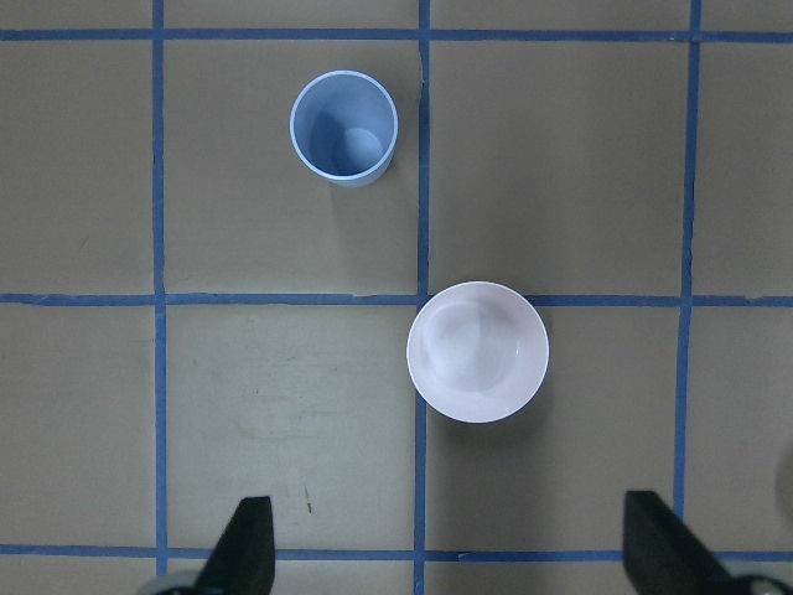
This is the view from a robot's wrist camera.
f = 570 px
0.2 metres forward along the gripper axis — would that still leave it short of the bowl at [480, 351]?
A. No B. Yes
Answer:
B
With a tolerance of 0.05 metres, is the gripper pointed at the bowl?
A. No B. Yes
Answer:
A
